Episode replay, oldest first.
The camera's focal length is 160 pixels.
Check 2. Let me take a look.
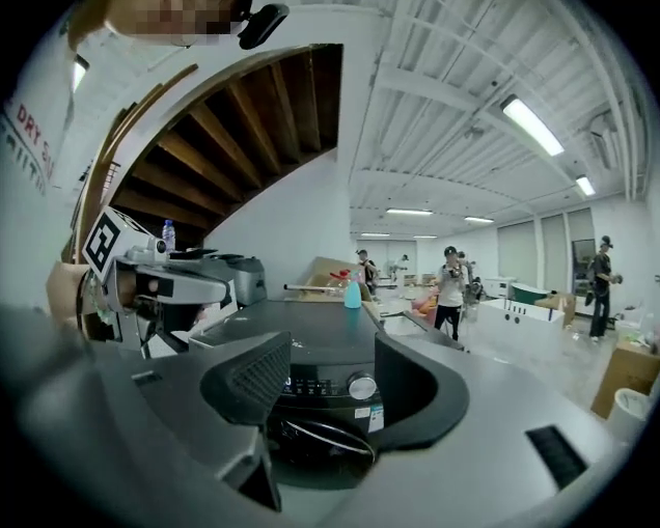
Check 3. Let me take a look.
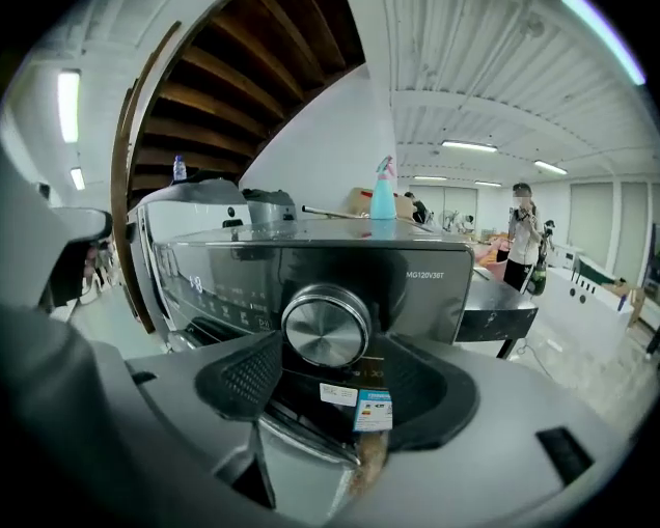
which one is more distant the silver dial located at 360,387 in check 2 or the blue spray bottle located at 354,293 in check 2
From the camera's viewpoint, the farther of the silver dial located at 360,387 in check 2 and the blue spray bottle located at 354,293 in check 2 is the blue spray bottle.
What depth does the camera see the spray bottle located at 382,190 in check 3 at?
In camera coordinates, the spray bottle located at 382,190 in check 3 has a depth of 0.45 m.
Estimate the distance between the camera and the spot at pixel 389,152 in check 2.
By my estimate, the spot at pixel 389,152 in check 2 is 1.88 m from the camera.
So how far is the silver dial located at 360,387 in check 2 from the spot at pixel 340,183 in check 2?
The straight-line distance between the silver dial located at 360,387 in check 2 and the spot at pixel 340,183 in check 2 is 2.18 m.
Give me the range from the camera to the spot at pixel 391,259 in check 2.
Relative to the camera, the spot at pixel 391,259 in check 2 sits at a depth of 5.04 m.
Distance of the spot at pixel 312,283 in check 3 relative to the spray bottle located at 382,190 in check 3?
The segment joining the spray bottle located at 382,190 in check 3 and the spot at pixel 312,283 in check 3 has a length of 0.45 m.
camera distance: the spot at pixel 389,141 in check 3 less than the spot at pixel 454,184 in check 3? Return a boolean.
True
